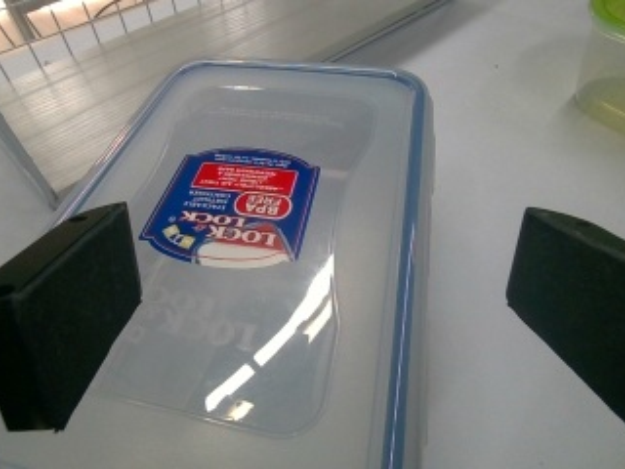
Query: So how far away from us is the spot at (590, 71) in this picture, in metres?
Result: 0.293 m
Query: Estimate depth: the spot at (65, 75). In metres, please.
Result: 0.311 m
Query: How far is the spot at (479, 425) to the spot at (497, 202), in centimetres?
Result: 12.2 cm
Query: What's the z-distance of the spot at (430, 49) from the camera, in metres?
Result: 0.345 m
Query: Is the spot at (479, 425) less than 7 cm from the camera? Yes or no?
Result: no
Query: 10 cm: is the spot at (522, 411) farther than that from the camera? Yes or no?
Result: yes
